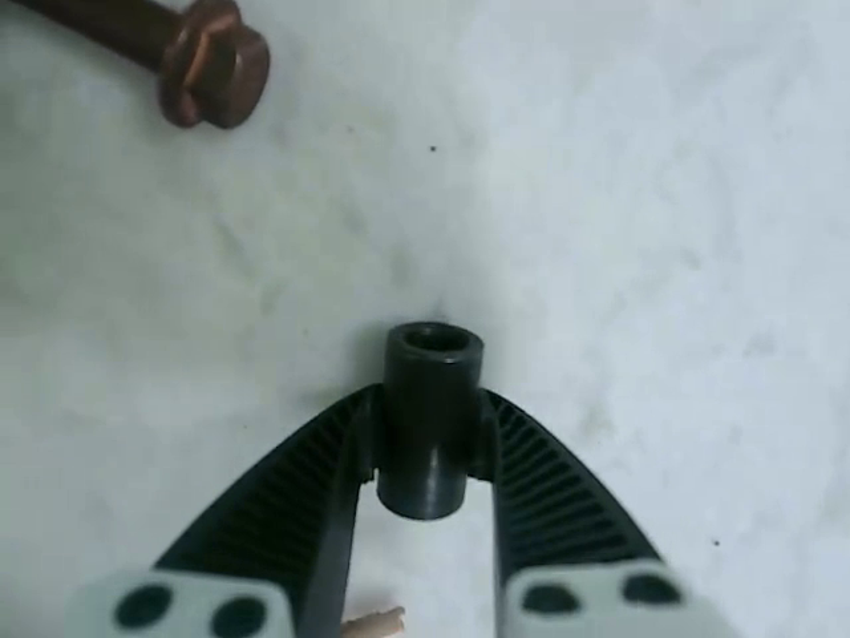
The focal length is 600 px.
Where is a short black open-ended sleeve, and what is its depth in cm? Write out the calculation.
Pixel: (432, 425)
Endpoints: (427, 520), (437, 322)
Size in pixels = sqrt((437 - 427)^2 + (520 - 322)^2) = 198 px
Actual size ≈ 3.8 cm
Distance from the camera = focal length * actual size / size in pixels = 600 * 3.8 / 198 = 11.5 cm
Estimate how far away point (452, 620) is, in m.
0.14
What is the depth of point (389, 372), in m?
0.11
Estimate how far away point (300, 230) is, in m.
0.11
